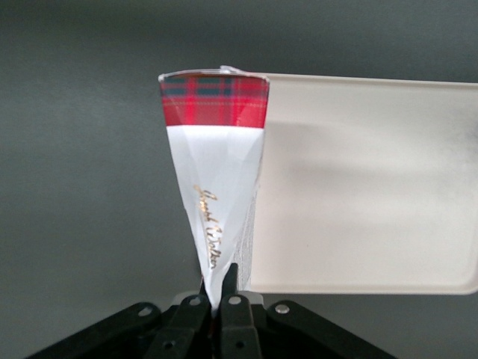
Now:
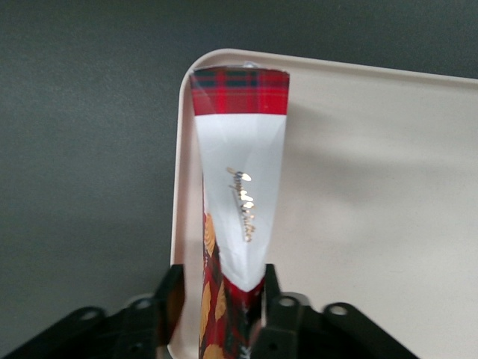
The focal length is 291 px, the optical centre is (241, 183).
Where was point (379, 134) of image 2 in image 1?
[333, 119]
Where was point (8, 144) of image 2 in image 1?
[93, 141]
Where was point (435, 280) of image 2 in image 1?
[383, 219]
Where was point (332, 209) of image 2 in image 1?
[306, 171]
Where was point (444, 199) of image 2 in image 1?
[383, 160]
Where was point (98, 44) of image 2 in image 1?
[148, 74]
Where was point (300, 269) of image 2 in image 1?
[288, 215]
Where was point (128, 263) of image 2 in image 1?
[171, 218]
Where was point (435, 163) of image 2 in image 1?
[373, 136]
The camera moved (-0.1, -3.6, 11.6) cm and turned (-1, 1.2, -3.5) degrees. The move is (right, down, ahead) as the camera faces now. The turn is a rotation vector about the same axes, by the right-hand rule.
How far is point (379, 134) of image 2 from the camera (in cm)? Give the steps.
In image 1: (333, 119)
Lens distortion: small
Without the rotation = (333, 119) rotated by (1, -1.2, 3.5) degrees = (331, 120)
Shift in x = 331 - 379 = -48 px
Pixels from centre = 331 - 241 = 90 px
Depth = (focal length · move right - pixels from centre · move ahead) / shift = (291 · (-0.1) - 90 · 11.6) / (-48) = (-29.1 - 1044) / (-48) = -1073.1 / (-48) = 22.4 cm
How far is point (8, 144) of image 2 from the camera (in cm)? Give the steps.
In image 1: (93, 141)
Lens distortion: small
Without the rotation = (93, 141) rotated by (1, -1.2, 3.5) degrees = (88, 126)
Shift in x = 88 - 8 = 80 px
Pixels from centre = 88 - 241 = -153 px
Depth = (focal length · move right - pixels from centre · move ahead) / shift = (291 · (-0.1) - (-153) · 11.6) / 80 = (-29.1 - (-1774.8)) / 80 = 1745.7 / 80 = 21.8 cm
